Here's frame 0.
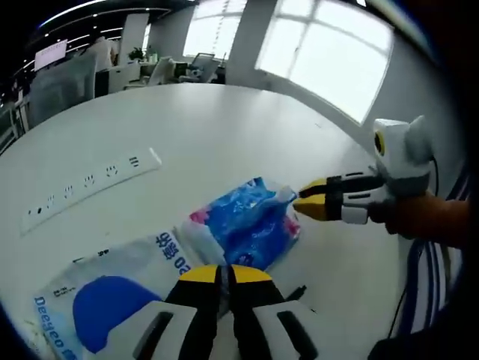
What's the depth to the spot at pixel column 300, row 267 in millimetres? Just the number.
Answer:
167
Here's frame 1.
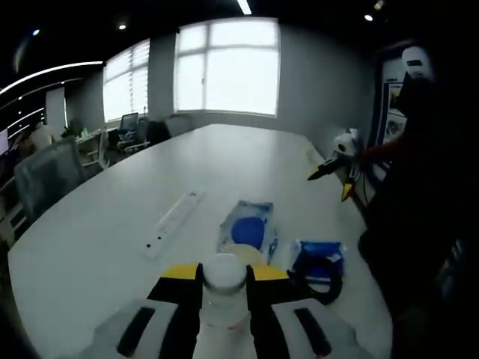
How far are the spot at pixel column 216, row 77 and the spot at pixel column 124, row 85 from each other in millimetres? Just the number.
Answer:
2315
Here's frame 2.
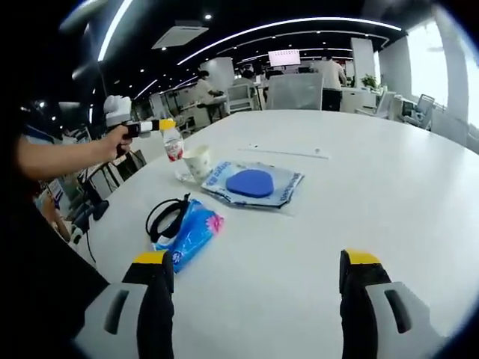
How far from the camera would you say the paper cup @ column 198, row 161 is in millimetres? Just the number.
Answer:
359
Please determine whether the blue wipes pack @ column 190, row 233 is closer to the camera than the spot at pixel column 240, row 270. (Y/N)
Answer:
N.
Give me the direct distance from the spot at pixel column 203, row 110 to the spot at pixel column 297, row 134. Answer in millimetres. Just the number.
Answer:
4078
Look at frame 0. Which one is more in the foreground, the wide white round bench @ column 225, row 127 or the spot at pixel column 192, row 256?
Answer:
spot at pixel column 192, row 256
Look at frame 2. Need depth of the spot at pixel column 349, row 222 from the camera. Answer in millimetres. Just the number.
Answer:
224
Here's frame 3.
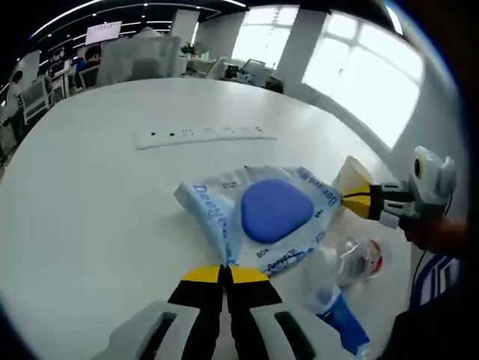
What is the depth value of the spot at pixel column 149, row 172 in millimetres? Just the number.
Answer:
188
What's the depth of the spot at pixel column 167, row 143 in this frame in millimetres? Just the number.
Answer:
233
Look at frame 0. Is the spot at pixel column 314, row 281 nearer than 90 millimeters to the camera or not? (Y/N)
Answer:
N.
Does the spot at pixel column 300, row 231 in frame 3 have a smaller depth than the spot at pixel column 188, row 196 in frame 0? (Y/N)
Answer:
Y.
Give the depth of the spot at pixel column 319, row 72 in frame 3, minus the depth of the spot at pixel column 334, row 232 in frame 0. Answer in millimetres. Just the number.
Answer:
1522
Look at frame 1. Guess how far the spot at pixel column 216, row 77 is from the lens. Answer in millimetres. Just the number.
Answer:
2084
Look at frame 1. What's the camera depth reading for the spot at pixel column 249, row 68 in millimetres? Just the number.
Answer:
1887
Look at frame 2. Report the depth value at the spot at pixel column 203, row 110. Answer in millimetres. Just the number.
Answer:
3891
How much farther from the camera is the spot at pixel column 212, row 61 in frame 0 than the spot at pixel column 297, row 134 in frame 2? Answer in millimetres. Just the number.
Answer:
1226
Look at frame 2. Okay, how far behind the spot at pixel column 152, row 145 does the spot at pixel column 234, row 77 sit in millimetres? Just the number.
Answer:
2874
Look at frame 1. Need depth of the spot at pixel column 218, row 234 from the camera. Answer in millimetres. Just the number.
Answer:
365
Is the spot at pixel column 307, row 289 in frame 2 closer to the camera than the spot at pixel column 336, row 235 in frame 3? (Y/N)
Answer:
Y.
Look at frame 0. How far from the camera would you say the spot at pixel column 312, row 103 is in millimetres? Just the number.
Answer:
1673
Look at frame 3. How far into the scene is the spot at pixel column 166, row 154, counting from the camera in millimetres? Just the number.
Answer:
216
